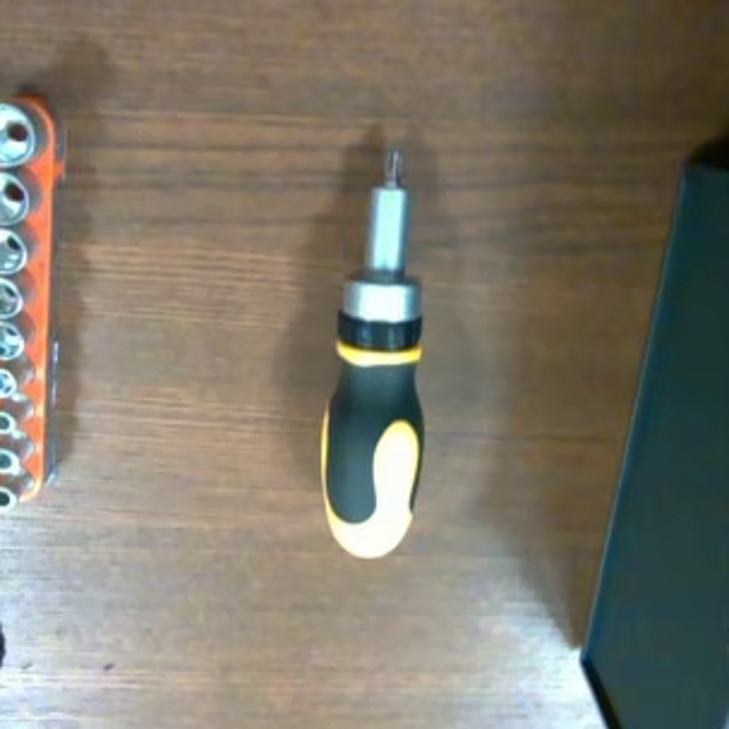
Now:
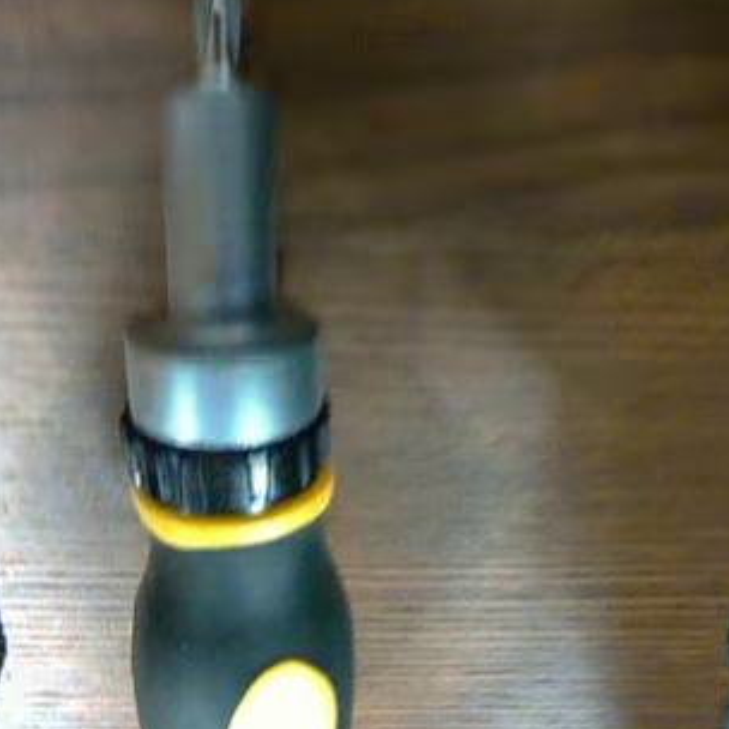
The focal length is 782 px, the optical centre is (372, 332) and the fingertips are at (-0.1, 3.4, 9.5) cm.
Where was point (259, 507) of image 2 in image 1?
[393, 347]
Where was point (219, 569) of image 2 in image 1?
[373, 375]
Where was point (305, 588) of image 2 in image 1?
[407, 392]
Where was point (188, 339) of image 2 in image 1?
[370, 277]
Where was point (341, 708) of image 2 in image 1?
[419, 454]
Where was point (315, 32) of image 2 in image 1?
[427, 168]
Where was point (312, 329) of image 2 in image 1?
[418, 282]
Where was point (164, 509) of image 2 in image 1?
[349, 346]
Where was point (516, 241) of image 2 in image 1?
[502, 256]
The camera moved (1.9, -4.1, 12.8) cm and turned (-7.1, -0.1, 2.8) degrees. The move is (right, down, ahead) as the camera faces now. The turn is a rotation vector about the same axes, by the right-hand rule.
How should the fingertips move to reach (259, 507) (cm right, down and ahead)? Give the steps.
In image 1: (393, 347)
Lens distortion: small
Without the rotation = (393, 347) rotated by (7.1, 0.1, -2.8) degrees = (393, 249)
Parallax in y = 249 - 507 = -258 px
Pixels from centre = 249 - 332 = -83 px
Depth = (focal length * move down - pixels from centre * move ahead) / parallax = (782 * (-4.1) - (-83) * 12.8) / (-258) = (-3206.2 - (-1062.4)) / (-258) = -2143.8 / (-258) = 8.3 cm
Right of the camera = (x - centre x) * depth / focal length = (259 - 372) * 8.3 / 782 = -1.2 cm
Down from the camera = (y - centre y) * depth / focal length = (507 - 332) * 8.3 / 782 = 1.9 cm
From the fingertips = (right, down, depth) - fingertips = (-1.2, 1.9, 8.3) - (-0.1, 3.4, 9.5) = (-1.1, -1.5, -1.2) cm
Between the fingers? no
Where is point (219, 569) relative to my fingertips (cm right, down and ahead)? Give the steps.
In image 1: (373, 375)
Lens distortion: small
Without the rotation = (373, 375) rotated by (7.1, 0.1, -2.8) degrees = (374, 278)
Parallax in y = 278 - 569 = -291 px
Pixels from centre = 278 - 332 = -54 px
Depth = (focal length * move down - pixels from centre * move ahead) / parallax = (782 * (-4.1) - (-54) * 12.8) / (-291) = (-3206.2 - (-691.2)) / (-291) = -2515 / (-291) = 8.6 cm
Right of the camera = (x - centre x) * depth / focal length = (219 - 372) * 8.6 / 782 = -1.7 cm
Down from the camera = (y - centre y) * depth / focal length = (569 - 332) * 8.6 / 782 = 2.6 cm
From the fingertips = (right, down, depth) - fingertips = (-1.7, 2.6, 8.6) - (-0.1, 3.4, 9.5) = (-1.6, -0.8, -0.9) cm
Between the fingers? maybe
